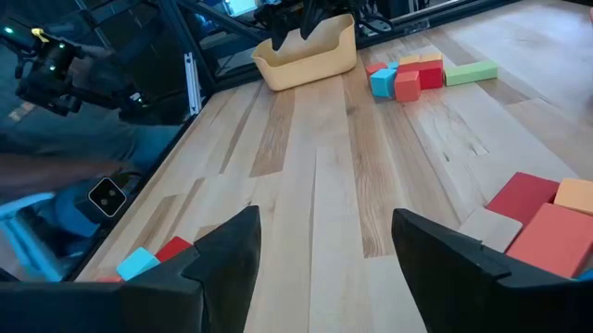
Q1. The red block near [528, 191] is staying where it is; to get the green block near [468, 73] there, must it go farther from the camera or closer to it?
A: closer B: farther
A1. A: closer

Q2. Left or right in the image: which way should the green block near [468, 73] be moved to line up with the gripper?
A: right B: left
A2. B: left

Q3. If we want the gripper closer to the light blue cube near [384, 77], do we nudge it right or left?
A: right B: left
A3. A: right

